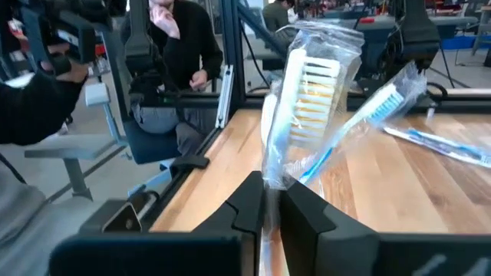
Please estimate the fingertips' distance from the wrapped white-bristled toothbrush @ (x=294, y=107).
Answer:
0.037 m.
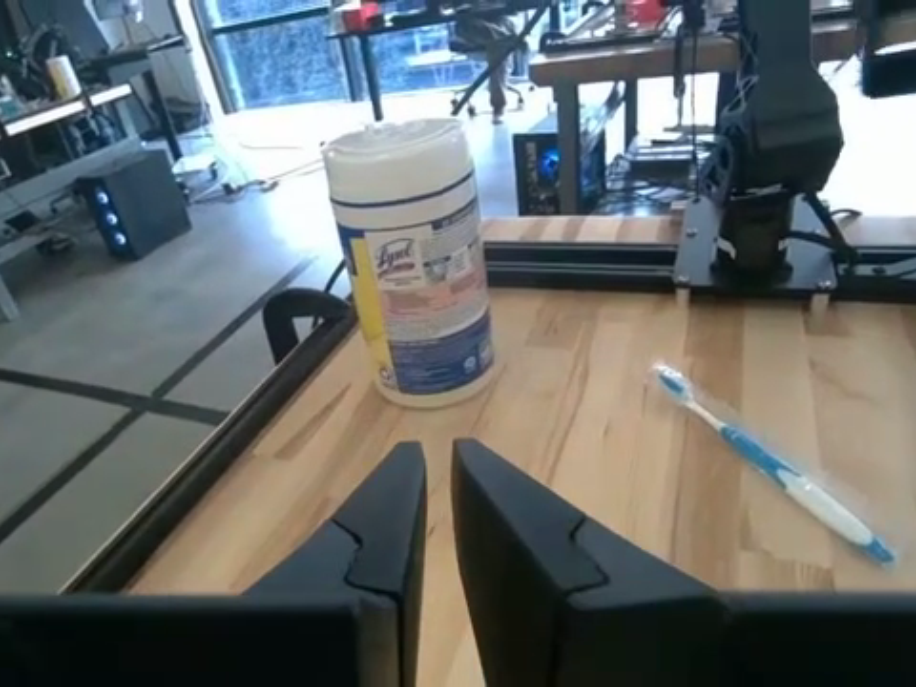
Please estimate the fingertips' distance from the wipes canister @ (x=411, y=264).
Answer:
0.336 m.
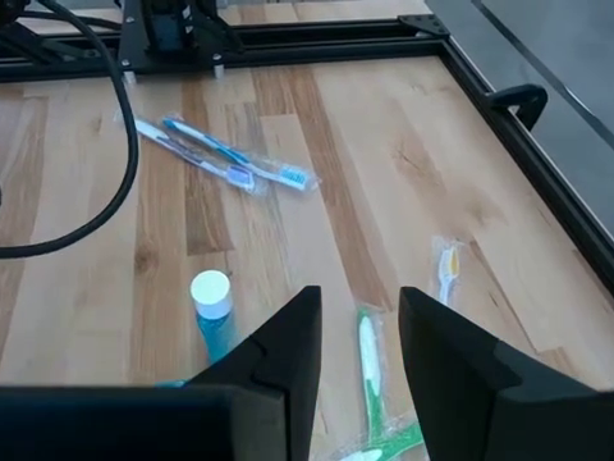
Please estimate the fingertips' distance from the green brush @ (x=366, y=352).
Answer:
0.213 m.
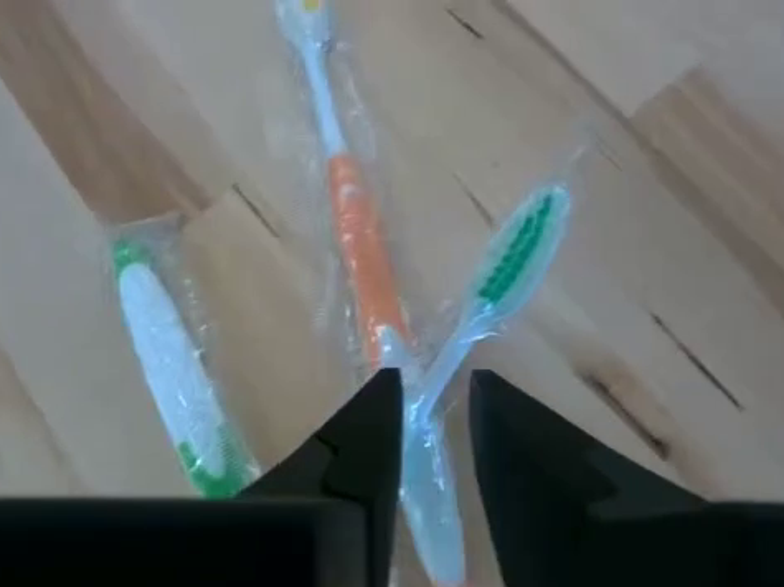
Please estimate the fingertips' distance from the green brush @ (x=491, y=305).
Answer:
0.036 m.
